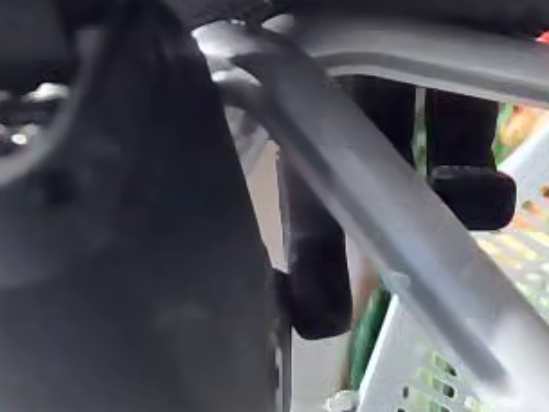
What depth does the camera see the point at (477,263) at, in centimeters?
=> Its depth is about 7.1 centimeters.
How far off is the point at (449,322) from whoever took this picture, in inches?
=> 2.7 inches or so.
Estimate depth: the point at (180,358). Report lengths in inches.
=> About 2.7 inches.
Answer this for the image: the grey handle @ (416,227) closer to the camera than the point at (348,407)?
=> Yes
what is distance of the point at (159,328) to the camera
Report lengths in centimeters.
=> 6.4 centimeters from the camera.
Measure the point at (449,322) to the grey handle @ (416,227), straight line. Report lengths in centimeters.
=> Close to 1.3 centimeters.
